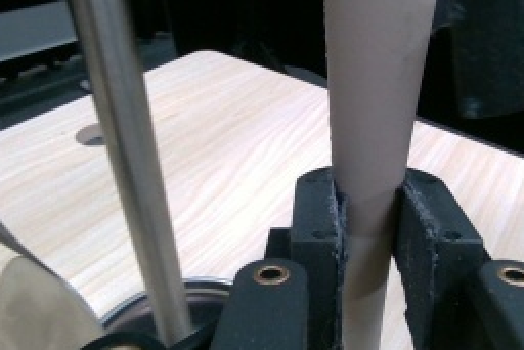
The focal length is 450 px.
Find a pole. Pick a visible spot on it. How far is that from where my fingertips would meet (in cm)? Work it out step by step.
Where the fingertips would meet: pixel (365, 207), depth: about 11.4 cm
Pole: pixel (125, 138), depth: about 16.3 cm
Ahead = object depth - fingertip depth = 16.3 - 11.4 = 4.9 cm
Right of the fingertips: about -8.4 cm
Down from the fingertips: about -2.2 cm
Straight-line distance = sqrt(ahead^2 + right^2 + down^2) = sqrt(4.9^2 + (-8.4)^2 + (-2.2)^2) = 10.0 cm
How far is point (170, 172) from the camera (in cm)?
44.1
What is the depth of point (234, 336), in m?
0.06
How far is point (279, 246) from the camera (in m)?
0.09
